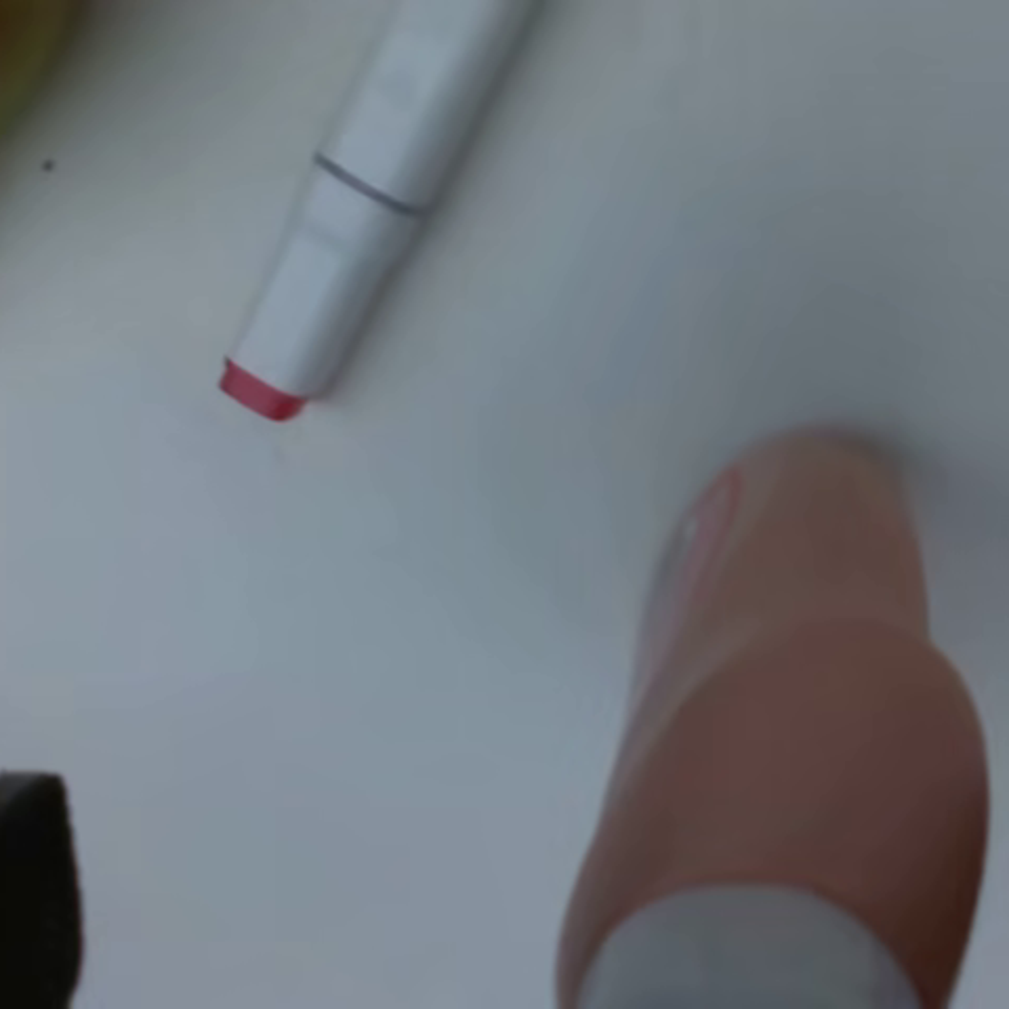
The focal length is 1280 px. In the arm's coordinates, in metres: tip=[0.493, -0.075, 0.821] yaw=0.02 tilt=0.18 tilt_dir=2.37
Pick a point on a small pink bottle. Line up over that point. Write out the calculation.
Small pink bottle: pixel (797, 736)
Spot straight below the gripper: (576, 827)
Offset right in the image: about 0.019 m
Offset up in the image: about 0.013 m
Image right, in the arm's axes = (cos(yaw), sin(yaw)) = (cos(0.02), sin(0.02)) = (1.000, 0.020)
Image up, in the arm's axes = (-sin(yaw), cos(yaw)) = (-0.020, 1.000)
Move = offset right * image right + offset up * image up = 0.019 * (1.000, 0.020) + 0.013 * (-0.020, 1.000) = (0.019, 0.013) m
Target = tip + move = (0.493, -0.075) + (0.019, 0.013) = (0.512, -0.062) m
Distance to move = sqrt(0.019^2 + 0.013^2) = 0.023 m
Lined up to begin with (within 0.02 m)? 0.023 >= 0.02, so no
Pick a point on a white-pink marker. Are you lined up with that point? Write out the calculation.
White-pink marker: pixel (387, 190)
Spot straight below the gripper: (576, 827)
Offset right in the image: about -0.033 m
Offset up in the image: about 0.056 m
Image right, in the arm's axes = (cos(yaw), sin(yaw)) = (cos(0.02), sin(0.02)) = (1.000, 0.020)
Image up, in the arm's axes = (-sin(yaw), cos(yaw)) = (-0.020, 1.000)
Move = offset right * image right + offset up * image up = -0.033 * (1.000, 0.020) + 0.056 * (-0.020, 1.000) = (-0.034, 0.055) m
Target = tip + move = (0.493, -0.075) + (-0.034, 0.055) = (0.459, -0.020) m
Distance to move = sqrt((-0.034)^2 + 0.055^2) = 0.065 m
Lined up (within 0.02 m)? 0.065 >= 0.02, so no
